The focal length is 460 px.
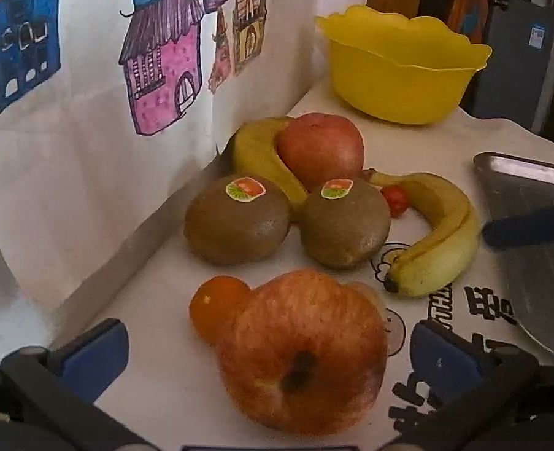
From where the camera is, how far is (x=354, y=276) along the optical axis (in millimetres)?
270

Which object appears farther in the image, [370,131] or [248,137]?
[370,131]

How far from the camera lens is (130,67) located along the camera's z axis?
8.06 inches

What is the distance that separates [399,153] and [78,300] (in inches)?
13.50

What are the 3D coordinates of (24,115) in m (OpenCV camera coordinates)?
(-0.094, -0.040, 0.146)

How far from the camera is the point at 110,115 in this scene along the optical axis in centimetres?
19.8

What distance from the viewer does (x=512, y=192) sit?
397 mm

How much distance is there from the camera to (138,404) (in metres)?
0.18

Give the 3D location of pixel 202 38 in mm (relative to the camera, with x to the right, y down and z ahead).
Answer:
(-46, -115, 260)

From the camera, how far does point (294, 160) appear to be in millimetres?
339

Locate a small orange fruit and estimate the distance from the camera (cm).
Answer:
[218,302], 19.9 cm

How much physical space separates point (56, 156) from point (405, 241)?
0.23 m

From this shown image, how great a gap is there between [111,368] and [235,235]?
13.6 centimetres

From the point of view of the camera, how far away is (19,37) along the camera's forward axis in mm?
132

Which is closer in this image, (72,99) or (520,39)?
(72,99)

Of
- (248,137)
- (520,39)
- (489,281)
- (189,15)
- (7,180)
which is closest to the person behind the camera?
(7,180)

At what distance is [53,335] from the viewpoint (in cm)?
19.2

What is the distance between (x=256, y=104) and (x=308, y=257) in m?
0.19
